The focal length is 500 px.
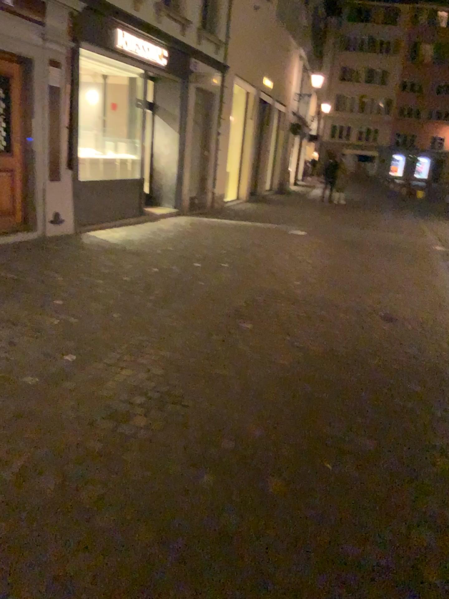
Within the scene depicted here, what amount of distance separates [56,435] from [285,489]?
115cm

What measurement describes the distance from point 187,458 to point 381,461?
3.21ft

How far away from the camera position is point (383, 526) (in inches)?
79.8

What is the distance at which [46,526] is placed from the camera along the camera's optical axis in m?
1.86

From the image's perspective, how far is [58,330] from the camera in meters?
3.84

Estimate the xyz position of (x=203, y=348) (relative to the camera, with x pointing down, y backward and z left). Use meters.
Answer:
(0.42, -3.78, 0.15)

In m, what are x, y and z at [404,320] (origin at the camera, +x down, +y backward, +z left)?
(0.28, -4.99, -1.82)

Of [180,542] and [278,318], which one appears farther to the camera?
[278,318]

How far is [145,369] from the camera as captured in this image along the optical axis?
3.32 meters

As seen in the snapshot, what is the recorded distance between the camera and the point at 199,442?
2.50 m

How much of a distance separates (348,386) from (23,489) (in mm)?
2108

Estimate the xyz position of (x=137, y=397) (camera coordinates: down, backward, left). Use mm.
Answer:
(614, -2916, 502)

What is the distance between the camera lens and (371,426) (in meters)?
2.83

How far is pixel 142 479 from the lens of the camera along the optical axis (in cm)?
217

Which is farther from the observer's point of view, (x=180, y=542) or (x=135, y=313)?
(x=135, y=313)

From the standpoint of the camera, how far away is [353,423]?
2.84m

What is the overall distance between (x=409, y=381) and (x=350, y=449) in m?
1.15

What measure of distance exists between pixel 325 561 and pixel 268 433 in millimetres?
884

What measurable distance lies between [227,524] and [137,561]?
0.38 metres

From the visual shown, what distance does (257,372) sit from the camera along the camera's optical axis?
11.2ft
